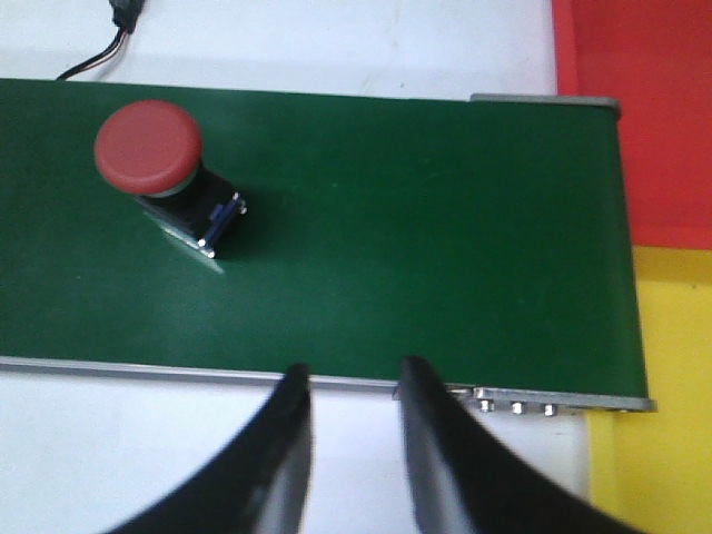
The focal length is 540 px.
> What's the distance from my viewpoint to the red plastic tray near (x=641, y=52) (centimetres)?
Approximately 37.0 cm.
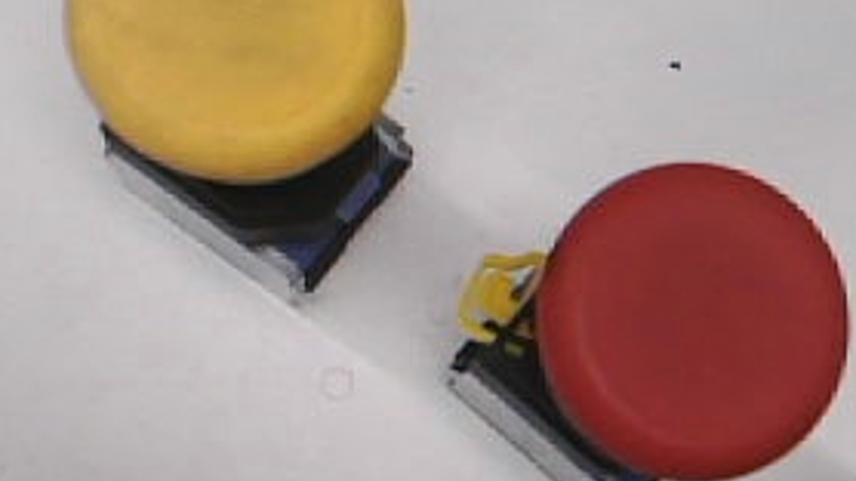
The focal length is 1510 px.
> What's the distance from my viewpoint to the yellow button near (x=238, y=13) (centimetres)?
Approximately 17.5 cm.
